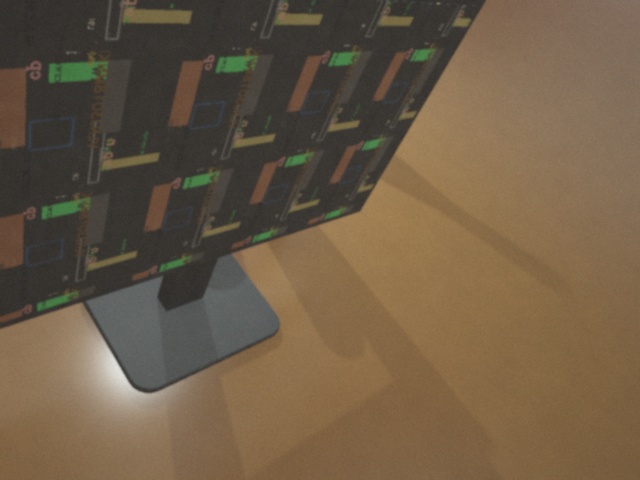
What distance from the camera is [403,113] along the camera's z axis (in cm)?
68.2

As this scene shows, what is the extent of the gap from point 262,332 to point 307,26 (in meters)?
0.414

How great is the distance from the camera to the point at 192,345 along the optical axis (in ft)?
2.230

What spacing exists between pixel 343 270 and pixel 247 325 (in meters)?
0.217

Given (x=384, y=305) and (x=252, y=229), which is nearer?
(x=252, y=229)

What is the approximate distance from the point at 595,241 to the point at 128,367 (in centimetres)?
108.9

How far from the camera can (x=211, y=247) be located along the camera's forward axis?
631 millimetres

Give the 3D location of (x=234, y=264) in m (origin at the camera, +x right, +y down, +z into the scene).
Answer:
(-0.125, 0.036, 0.796)

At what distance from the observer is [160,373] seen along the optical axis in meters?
0.639

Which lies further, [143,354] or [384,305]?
[384,305]

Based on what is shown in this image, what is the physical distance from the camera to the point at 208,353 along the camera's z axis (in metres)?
0.681

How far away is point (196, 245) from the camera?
607mm

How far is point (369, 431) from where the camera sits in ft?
2.307

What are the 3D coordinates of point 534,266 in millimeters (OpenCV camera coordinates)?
(435, 54, 1108)

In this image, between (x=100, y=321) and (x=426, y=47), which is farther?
(x=100, y=321)

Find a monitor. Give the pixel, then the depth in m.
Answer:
(193,154), 0.490 m

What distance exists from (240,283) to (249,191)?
8.61 inches

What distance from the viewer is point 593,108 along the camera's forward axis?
193.7 cm
